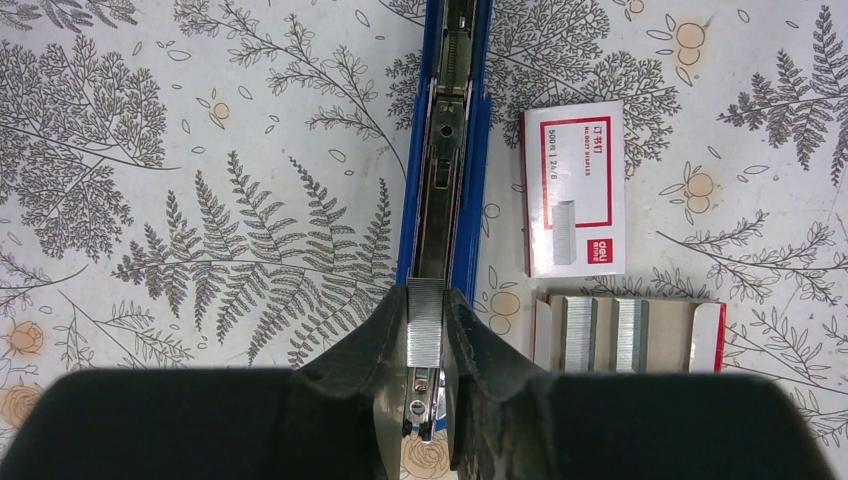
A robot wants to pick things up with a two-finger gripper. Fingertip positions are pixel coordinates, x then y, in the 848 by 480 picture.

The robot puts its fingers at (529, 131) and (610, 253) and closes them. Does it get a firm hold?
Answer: No

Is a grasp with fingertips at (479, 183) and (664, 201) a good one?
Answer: Yes

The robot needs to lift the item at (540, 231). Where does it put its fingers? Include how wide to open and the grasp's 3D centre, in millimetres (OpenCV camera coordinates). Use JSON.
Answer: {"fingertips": [[496, 196], [646, 188]], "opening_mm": 61, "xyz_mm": [59, -22, 181]}

